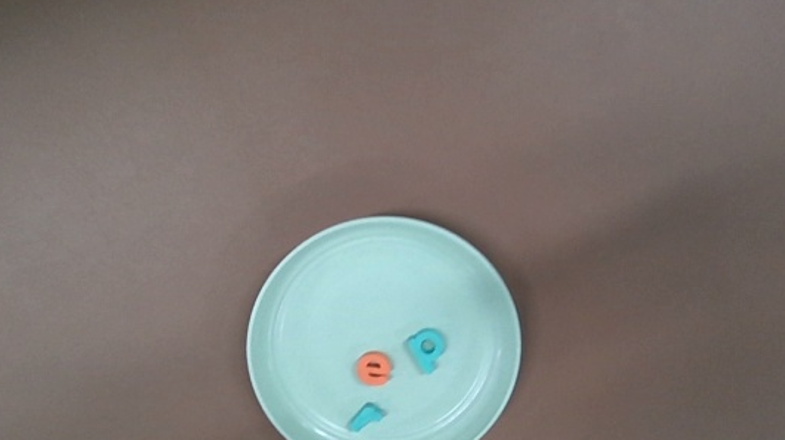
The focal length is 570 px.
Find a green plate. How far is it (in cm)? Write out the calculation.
Pixel: (368, 283)
Endpoints: (291, 253), (476, 439)
Apparent size = √((476 − 291)² + (439 − 253)²) = 262 px
True size ≈ 19.8 cm
Distance = focal length × true size / apparent size = 570 × 19.8 / 262 = 43.1 cm
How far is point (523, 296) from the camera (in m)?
0.43
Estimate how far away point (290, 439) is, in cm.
42.8
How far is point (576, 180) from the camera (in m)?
0.42
